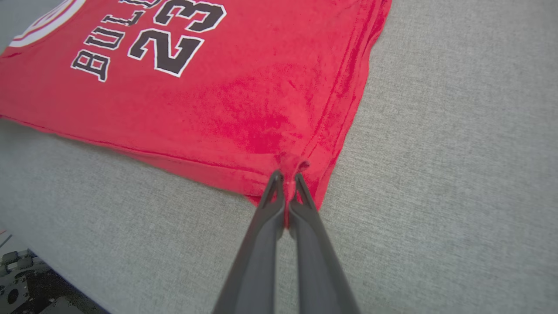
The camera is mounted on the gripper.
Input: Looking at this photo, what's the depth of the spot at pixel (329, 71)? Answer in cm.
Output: Roughly 16.6 centimetres from the viewpoint.
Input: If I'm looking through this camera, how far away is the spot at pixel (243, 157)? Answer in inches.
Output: Maybe 5.9 inches.
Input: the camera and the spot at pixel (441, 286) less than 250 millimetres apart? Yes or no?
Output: Yes.
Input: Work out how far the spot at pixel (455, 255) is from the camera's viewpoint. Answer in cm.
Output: Its depth is about 11.9 centimetres.
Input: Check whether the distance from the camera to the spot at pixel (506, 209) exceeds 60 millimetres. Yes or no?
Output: Yes.
